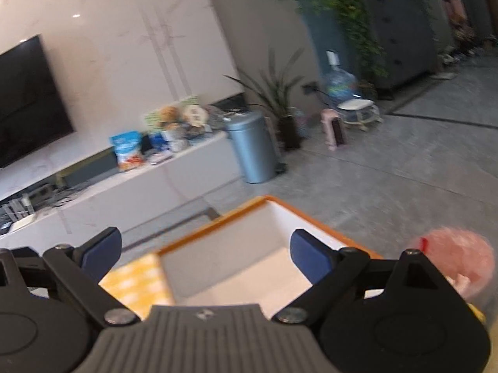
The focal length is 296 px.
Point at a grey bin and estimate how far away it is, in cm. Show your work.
Pixel: (252, 147)
Edge pixels: (235, 154), (271, 139)
Size in the image = √((271 - 235)² + (154 - 139)²) = 39 px
Actual size ≈ 22.9 cm
Distance from the camera = focal length × actual size / size in the image = 296 × 22.9 / 39 = 173.8 cm
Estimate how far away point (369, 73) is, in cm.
219.4
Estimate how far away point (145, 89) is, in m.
1.84
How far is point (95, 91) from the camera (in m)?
1.74
